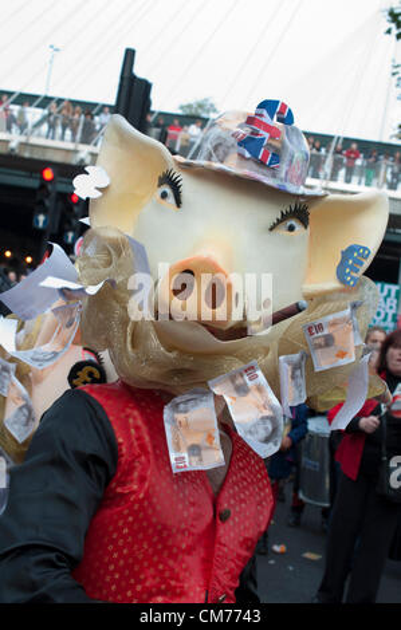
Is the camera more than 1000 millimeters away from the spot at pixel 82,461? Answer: Yep.
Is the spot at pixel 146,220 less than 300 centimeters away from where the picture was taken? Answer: Yep.
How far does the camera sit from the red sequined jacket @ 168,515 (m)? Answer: 2.023 meters.
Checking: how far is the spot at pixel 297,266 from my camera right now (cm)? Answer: 225.2 centimeters.
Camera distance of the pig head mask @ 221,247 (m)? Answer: 2.111 meters.
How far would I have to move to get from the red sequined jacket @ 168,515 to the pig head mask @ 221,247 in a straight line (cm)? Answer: 57.9 centimeters.
